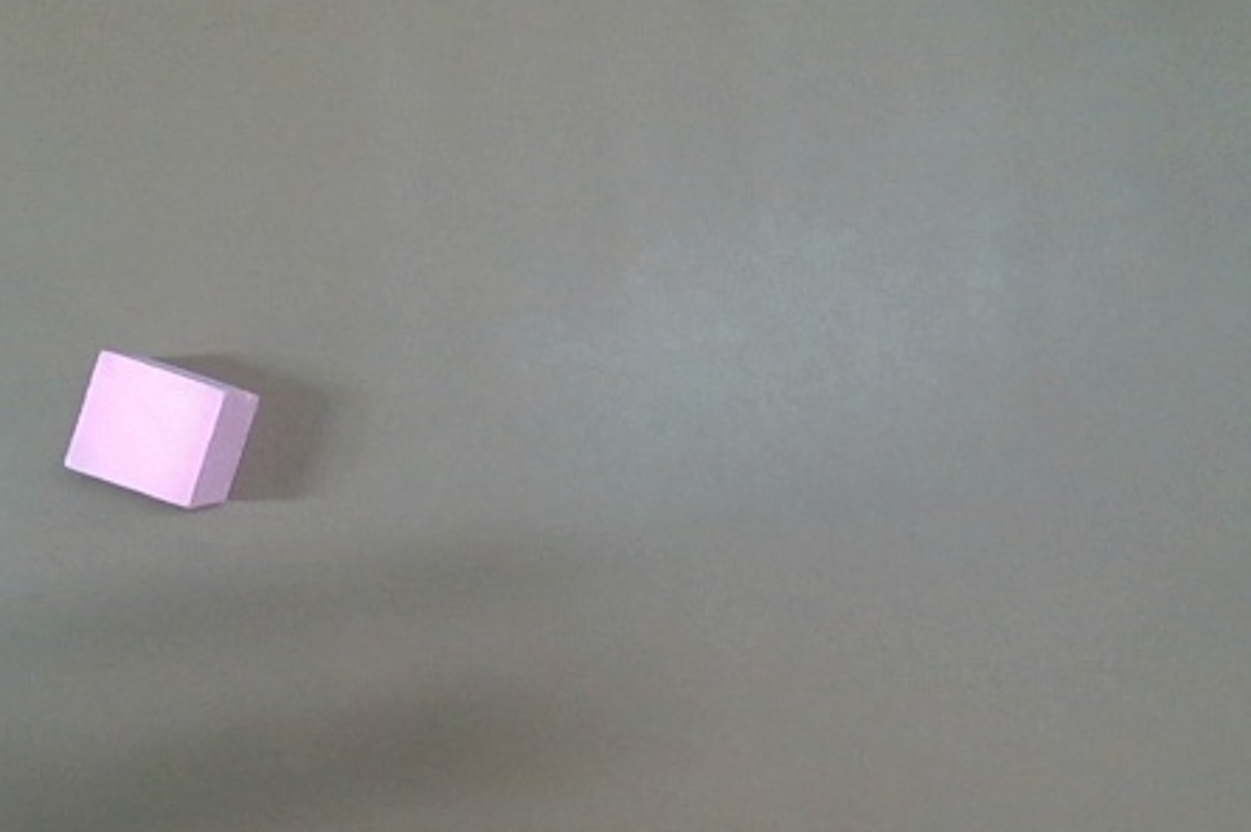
<question>What's the grasp width for the pink cube at column 161, row 428? Measure in centimetres. Format: JSON</question>
<answer>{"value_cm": 7.5}</answer>
<question>What distance separates the pink cube at column 161, row 428 from the camera? Measure in centimetres. Format: JSON</question>
<answer>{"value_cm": 51.4}</answer>
